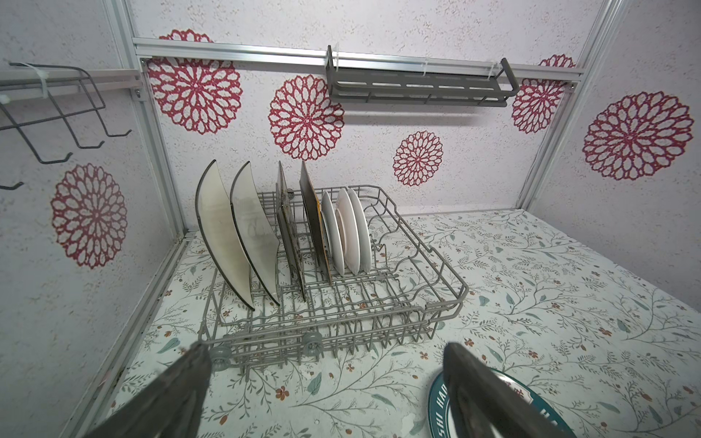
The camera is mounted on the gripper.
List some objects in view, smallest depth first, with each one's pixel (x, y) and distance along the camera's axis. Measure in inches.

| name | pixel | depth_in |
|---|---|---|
| dark plate | [311, 202] | 17.9 |
| small white plate | [331, 227] | 18.9 |
| small white plate | [366, 253] | 19.3 |
| small white plate | [344, 206] | 20.0 |
| gray metal dish rack | [410, 288] | 21.3 |
| gray metal hanging shelf | [345, 84] | 21.6 |

